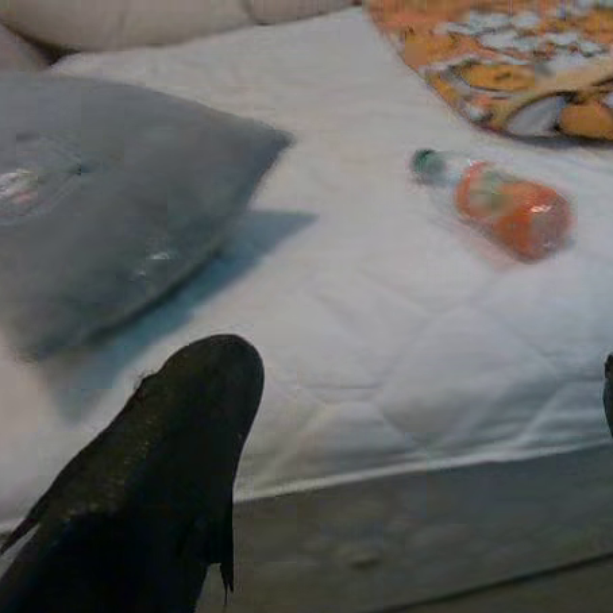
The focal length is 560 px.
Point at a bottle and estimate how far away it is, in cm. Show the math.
Location: (498, 207)
Edges: (477, 230), (501, 170)
Span in the image = √((501 - 477)² + (230 - 170)²) = 65 px
True span ≈ 5.7 cm
Depth = focal length × true span / span in the image = 560 × 5.7 / 65 = 49.1 cm
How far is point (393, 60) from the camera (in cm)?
95.1
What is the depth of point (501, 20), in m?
1.018
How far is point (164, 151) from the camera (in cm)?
43.5
